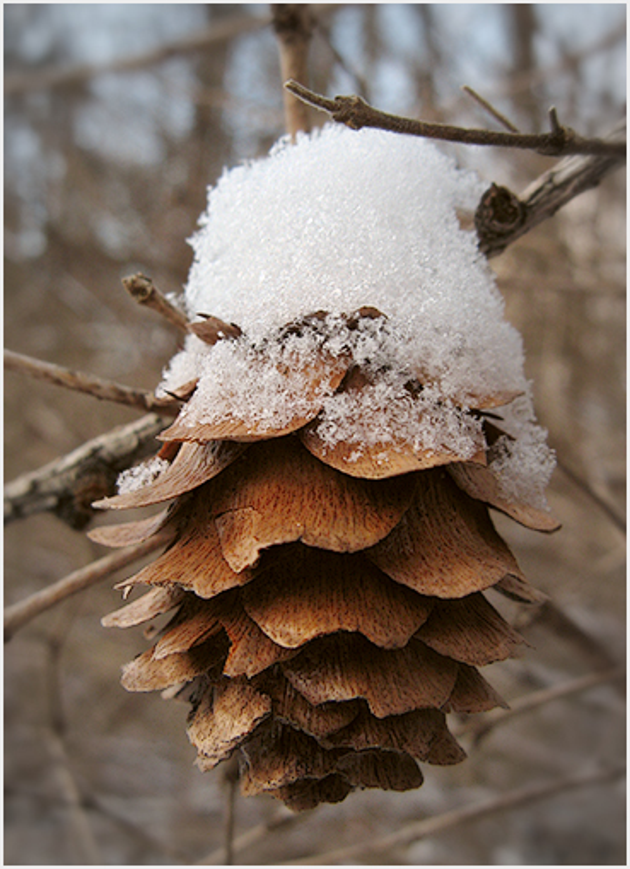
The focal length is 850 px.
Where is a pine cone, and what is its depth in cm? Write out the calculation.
Pixel: (325, 569)
Opposite edges: (308, 808), (349, 316)
Size in pixels = √((349 − 308)² + (808 − 316)²) = 494 px
Physical size ≈ 5.2 cm
Distance = focal length × physical size ÷ size in pixels = 850 × 5.2 ÷ 494 = 8.9 cm
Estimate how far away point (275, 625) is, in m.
0.086
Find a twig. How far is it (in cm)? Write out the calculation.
Pixel: (449, 132)
Opposite edges: (285, 84), (624, 156)
Size in pixels = √((624 − 285)² + (156 − 84)²) = 347 px
Physical size ≈ 3.4 cm
Distance = focal length × physical size ÷ size in pixels = 850 × 3.4 ÷ 347 = 8.3 cm
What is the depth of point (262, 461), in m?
0.094
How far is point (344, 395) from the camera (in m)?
0.091
